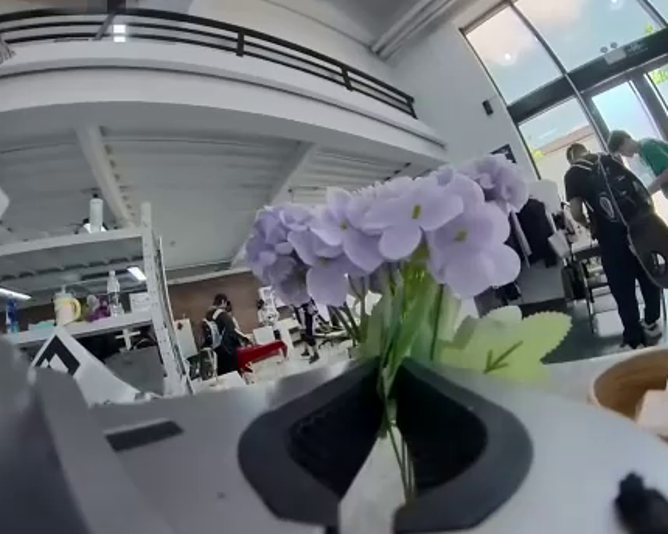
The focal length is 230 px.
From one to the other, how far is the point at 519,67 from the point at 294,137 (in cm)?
320.6

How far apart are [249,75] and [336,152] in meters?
1.479

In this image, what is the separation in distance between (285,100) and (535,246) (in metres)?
2.846

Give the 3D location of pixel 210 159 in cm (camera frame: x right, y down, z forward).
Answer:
(-136.7, -110.5, 232.8)

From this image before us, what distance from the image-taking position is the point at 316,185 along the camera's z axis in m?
3.509

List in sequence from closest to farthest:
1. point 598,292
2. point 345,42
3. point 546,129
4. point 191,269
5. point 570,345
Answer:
1. point 570,345
2. point 598,292
3. point 546,129
4. point 345,42
5. point 191,269

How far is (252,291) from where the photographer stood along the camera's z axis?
21.672 ft

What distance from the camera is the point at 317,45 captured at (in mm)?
2570

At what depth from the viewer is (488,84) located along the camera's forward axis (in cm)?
213.8

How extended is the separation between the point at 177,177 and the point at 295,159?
1400 millimetres

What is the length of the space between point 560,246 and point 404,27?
13.244 feet

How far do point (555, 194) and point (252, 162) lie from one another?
3.442m

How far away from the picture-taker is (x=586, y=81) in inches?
47.66

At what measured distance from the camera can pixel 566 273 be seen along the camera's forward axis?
69.35 inches

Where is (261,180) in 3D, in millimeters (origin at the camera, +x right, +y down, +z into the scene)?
(-978, -1103, 2997)

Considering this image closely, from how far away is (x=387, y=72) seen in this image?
3.231 metres

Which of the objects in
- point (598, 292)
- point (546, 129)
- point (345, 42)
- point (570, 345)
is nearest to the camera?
point (570, 345)

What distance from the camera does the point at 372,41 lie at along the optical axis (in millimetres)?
3009

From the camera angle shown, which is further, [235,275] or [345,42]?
[235,275]

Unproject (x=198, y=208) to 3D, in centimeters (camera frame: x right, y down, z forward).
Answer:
(-201.7, -80.0, 329.8)

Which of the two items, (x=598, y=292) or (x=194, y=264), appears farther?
(x=194, y=264)

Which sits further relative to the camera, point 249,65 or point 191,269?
point 191,269

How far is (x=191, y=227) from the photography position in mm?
3834
